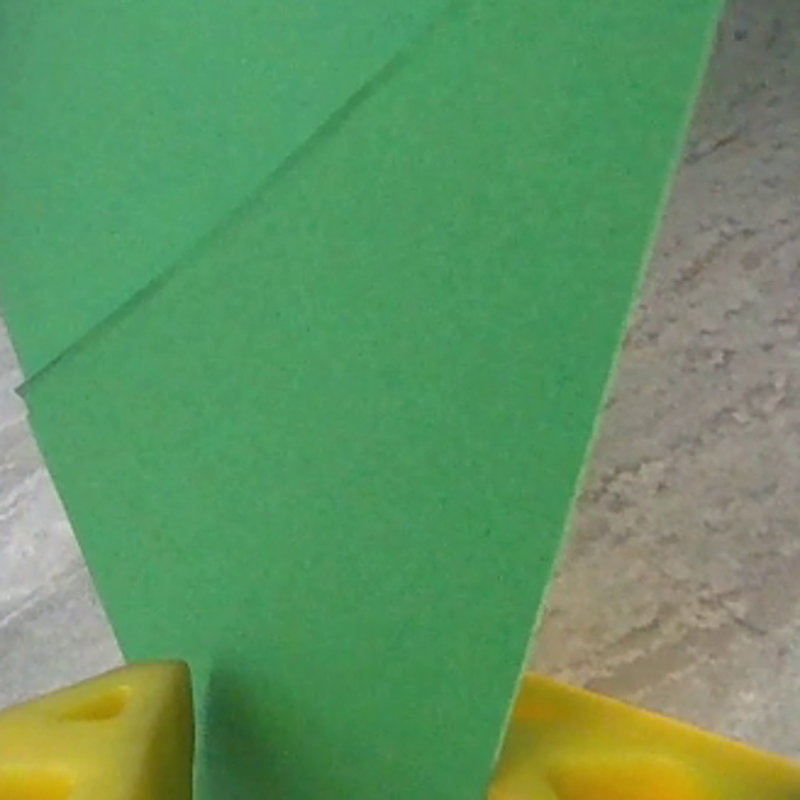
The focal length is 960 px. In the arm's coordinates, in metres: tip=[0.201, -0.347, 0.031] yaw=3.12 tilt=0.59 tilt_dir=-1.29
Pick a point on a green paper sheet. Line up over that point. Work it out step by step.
Green paper sheet: at (315, 235)
Going straight down, the gripper lands at: (305, 712)
Error right in the picture ~ 0.004 m
Error up in the picture ~ 0.044 m
Picture right, in the arm's axes = (cos(yaw), sin(yaw)) = (cos(3.12), sin(3.12)) = (-1.000, 0.022)
Picture up, in the arm's axes = (-sin(yaw), cos(yaw)) = (-0.022, -1.000)
Move = error right * picture right + error up * picture up = 0.004 * (-1.000, 0.022) + 0.044 * (-0.022, -1.000) = (-0.005, -0.044) m
Target = tip + move = (0.201, -0.347) + (-0.005, -0.044) = (0.196, -0.391) m
Length of the move = sqrt((-0.005)**2 + (-0.044)**2) = 0.044 m
Lined up already (within 0.02 m)? 0.044 >= 0.02, so no
